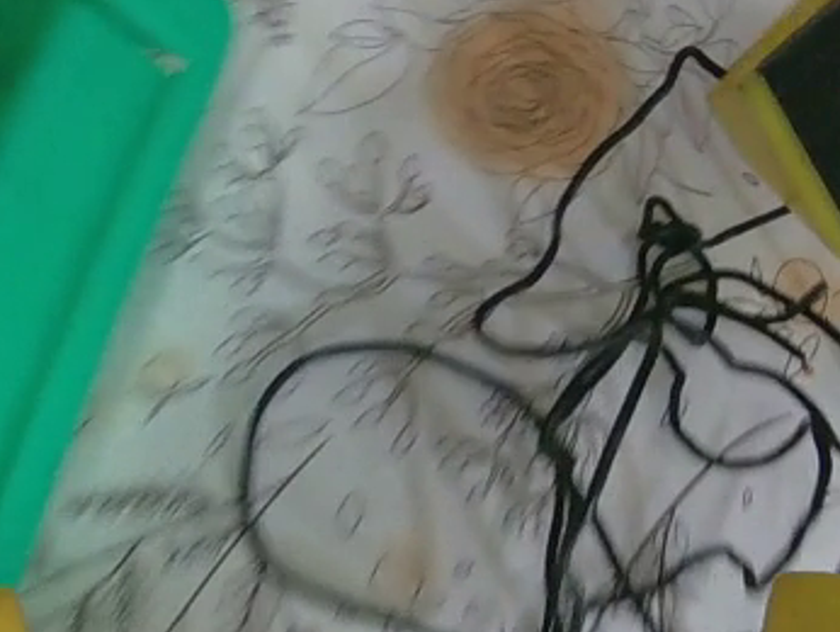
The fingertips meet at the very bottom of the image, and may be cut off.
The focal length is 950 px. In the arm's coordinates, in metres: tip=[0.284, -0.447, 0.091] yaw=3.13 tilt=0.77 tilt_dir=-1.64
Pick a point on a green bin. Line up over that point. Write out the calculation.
Green bin: at (52, 285)
Spot straight below the gripper: (365, 614)
Gap right in the image ≈ -0.048 m
Gap up in the image ≈ 0.047 m
Image right, in the arm's axes = (cos(yaw), sin(yaw)) = (cos(3.13), sin(3.13)) = (-1.000, 0.012)
Image up, in the arm's axes = (-sin(yaw), cos(yaw)) = (-0.012, -1.000)
Move = gap right × image right + gap up × image up = -0.048 × (-1.000, 0.012) + 0.047 × (-0.012, -1.000) = (0.047, -0.048) m
New position = tip + move = (0.284, -0.447) + (0.047, -0.048) = (0.331, -0.495) m
Length of the move = √(0.047² + (-0.048)²) = 0.067 m
Already lined up (within 0.02 m)? 0.067 ≥ 0.02, so no
